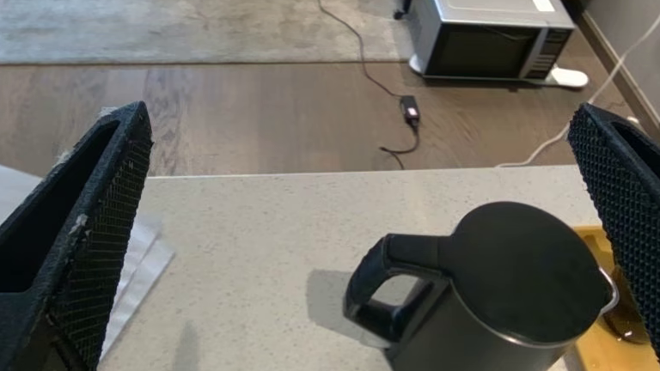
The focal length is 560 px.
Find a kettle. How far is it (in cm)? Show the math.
Location: (493, 310)
Endpoints: (411, 234), (547, 370)
Size in pixels = √((547 - 411)² + (370 - 234)²) = 192 px
Real size ≈ 14.3 cm
Distance = focal length × real size / size in pixels = 560 × 14.3 / 192 = 41.7 cm
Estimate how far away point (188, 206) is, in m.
0.64
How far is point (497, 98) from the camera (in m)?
1.93
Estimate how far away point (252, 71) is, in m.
1.95
